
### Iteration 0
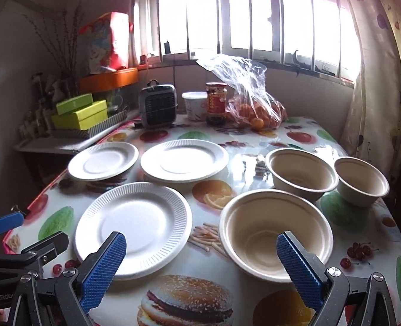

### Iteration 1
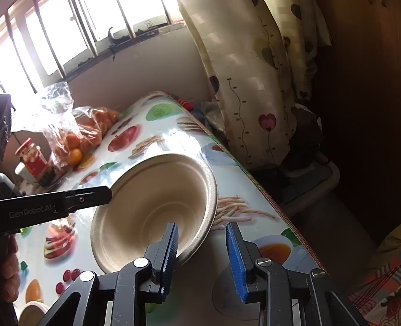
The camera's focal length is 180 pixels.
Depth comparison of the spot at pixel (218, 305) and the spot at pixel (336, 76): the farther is the spot at pixel (336, 76).
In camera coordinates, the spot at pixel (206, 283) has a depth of 0.129 metres.
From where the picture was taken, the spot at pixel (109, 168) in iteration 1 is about 0.312 metres away.
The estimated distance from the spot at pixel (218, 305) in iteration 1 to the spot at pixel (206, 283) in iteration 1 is 0.023 metres.
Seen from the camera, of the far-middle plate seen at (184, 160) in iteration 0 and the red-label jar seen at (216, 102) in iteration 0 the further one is the red-label jar.
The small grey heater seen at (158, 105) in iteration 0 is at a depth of 0.524 metres.
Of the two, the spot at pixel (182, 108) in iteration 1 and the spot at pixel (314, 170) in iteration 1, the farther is the spot at pixel (314, 170) in iteration 1.
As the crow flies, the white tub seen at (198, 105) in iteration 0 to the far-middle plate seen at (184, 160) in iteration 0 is 0.282 metres.
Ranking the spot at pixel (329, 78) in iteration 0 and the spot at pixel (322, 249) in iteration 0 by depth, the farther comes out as the spot at pixel (329, 78) in iteration 0.
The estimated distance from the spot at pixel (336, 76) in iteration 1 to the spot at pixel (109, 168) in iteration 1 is 0.795 metres.
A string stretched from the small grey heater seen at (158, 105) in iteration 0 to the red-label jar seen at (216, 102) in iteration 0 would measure 0.174 metres.
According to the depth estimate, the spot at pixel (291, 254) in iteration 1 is 0.126 metres from the camera.
